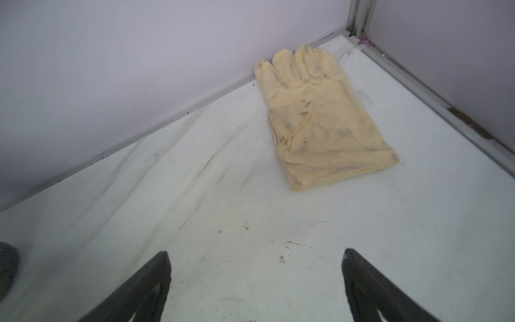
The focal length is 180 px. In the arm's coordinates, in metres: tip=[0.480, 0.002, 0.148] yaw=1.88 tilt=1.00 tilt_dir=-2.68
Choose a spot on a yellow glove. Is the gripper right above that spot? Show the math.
Yellow glove: pixel (320, 119)
Where the gripper would land: (282, 264)
Offset right in the picture ≈ 0.070 m
Offset up in the picture ≈ 0.174 m
Picture right, in the arm's axes = (cos(yaw), sin(yaw)) = (cos(1.88), sin(1.88)) = (-0.304, 0.953)
Picture up, in the arm's axes = (-sin(yaw), cos(yaw)) = (-0.953, -0.304)
Move = offset right × picture right + offset up × picture up = 0.070 × (-0.304, 0.953) + 0.174 × (-0.953, -0.304) = (-0.187, 0.014) m
New position = tip + move = (0.480, 0.002) + (-0.187, 0.014) = (0.293, 0.016) m
Distance to move = √((-0.187)² + 0.014²) = 0.188 m
Lined up (within 0.02 m)? 0.188 ≥ 0.02, so no
